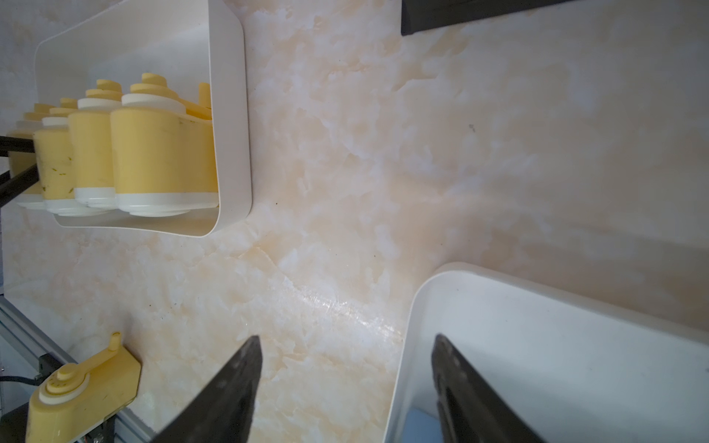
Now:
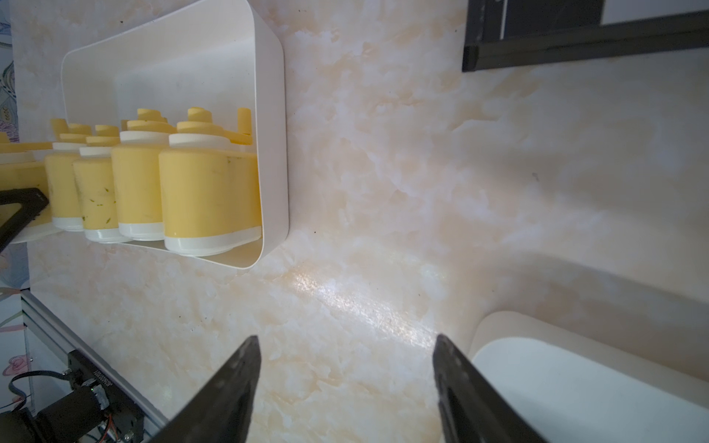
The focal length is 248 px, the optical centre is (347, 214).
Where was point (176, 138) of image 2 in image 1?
[128, 98]
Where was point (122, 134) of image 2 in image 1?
[80, 101]
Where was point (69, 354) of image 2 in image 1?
[40, 359]
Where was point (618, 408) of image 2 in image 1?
[561, 349]
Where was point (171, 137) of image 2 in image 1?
[123, 98]
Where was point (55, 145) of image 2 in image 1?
[20, 124]
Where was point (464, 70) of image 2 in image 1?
[403, 33]
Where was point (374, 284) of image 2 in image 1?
[332, 249]
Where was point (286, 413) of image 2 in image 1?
hidden
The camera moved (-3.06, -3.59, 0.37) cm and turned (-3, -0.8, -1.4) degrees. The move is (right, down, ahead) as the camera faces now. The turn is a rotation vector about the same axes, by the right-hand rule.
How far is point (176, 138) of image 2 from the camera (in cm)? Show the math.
In image 1: (128, 98)
Lens distortion: small, but non-square pixels can throw off triangulation
Depth by eye ≈ 14.9 cm
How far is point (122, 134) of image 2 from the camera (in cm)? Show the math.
In image 1: (80, 101)
Lens distortion: small, but non-square pixels can throw off triangulation
Depth by eye ≈ 16.8 cm
